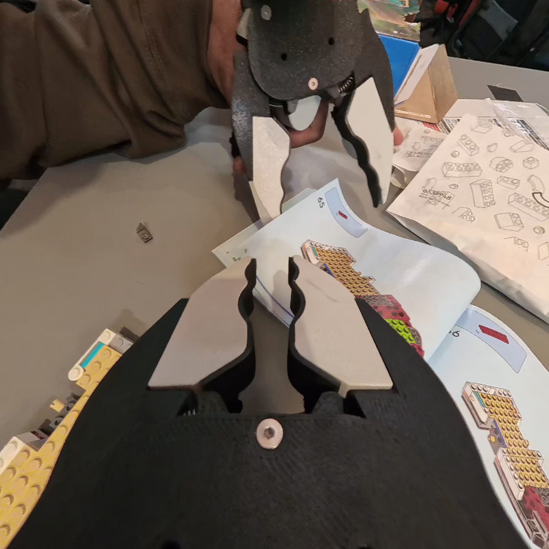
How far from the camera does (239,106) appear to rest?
14.9 cm

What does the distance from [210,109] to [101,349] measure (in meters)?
0.302

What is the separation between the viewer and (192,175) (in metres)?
0.244

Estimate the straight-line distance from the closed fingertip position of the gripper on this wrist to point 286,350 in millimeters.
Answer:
74

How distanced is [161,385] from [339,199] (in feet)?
0.741

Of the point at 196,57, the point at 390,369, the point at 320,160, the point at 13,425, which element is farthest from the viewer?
the point at 320,160

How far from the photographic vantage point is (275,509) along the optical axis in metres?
0.040

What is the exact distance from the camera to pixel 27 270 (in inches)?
7.22

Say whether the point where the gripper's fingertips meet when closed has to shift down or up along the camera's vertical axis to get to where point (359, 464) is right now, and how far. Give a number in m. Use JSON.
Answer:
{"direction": "down", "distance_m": 0.046}

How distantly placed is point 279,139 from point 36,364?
8.92 inches

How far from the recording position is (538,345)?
19.3cm

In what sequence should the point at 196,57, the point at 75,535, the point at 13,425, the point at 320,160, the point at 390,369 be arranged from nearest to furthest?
the point at 75,535 → the point at 390,369 → the point at 13,425 → the point at 196,57 → the point at 320,160

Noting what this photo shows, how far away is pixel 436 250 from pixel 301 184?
0.145 meters

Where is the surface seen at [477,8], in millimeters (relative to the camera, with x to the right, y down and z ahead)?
(1313, -1720, 1491)

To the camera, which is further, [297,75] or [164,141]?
[164,141]

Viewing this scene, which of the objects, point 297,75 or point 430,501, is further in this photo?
point 297,75

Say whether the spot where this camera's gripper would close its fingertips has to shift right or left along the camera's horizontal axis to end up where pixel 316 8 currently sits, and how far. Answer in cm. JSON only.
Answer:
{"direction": "right", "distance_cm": 2.5}

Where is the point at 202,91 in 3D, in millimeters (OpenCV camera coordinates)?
(-64, -164, 206)

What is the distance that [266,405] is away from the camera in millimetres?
158

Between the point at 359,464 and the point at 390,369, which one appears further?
the point at 390,369

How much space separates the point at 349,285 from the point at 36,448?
21.2 cm

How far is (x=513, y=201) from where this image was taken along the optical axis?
0.644 ft

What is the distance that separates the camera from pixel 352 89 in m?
0.160

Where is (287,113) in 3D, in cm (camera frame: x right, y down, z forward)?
(0.9, -11.2, 16.0)

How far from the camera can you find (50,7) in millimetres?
171

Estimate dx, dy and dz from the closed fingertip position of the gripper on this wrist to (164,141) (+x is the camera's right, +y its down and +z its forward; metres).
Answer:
(-0.113, -0.129, 0.094)

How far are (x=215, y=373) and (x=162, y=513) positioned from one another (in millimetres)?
30
